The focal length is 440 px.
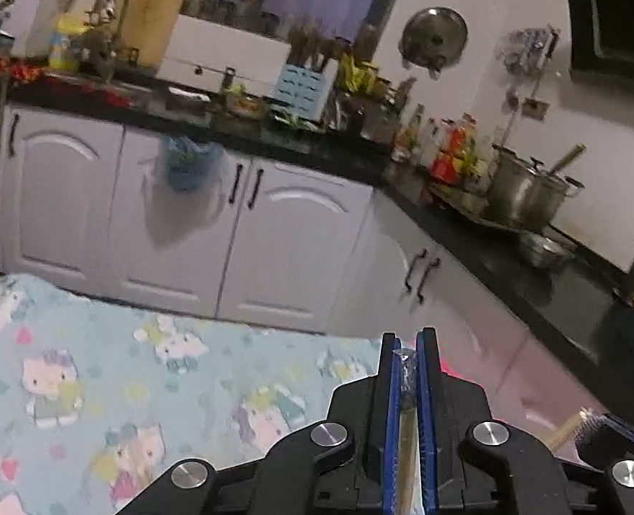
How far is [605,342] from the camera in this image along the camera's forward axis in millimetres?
632

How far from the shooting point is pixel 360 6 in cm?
176.6

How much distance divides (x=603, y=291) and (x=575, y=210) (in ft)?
1.501

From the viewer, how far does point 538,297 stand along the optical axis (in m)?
0.752

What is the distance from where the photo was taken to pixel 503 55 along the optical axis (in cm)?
171.2

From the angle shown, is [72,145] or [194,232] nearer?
[72,145]

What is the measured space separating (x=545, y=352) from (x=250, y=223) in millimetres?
980

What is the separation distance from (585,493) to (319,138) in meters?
1.672

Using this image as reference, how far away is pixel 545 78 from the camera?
148.6 cm

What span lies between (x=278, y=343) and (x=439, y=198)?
76.1 centimetres

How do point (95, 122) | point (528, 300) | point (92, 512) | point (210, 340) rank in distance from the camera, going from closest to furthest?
1. point (92, 512)
2. point (210, 340)
3. point (528, 300)
4. point (95, 122)

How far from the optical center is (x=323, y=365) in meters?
0.680

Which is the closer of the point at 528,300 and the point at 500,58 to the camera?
the point at 528,300

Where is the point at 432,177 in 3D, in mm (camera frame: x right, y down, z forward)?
(430, -304, 1615)

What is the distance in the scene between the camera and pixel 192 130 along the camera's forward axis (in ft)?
4.055

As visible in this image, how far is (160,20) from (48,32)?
0.472m

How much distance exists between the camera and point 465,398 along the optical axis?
88 mm

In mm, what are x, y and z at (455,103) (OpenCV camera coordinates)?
(619, -712, 1887)

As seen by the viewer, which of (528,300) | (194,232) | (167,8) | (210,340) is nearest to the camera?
(210,340)

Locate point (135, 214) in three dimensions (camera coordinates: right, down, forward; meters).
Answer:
(-0.575, -0.127, 1.310)

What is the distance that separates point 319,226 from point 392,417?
1.374 meters

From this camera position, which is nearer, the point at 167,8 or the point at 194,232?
the point at 194,232

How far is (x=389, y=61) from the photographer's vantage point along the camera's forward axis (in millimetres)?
1784
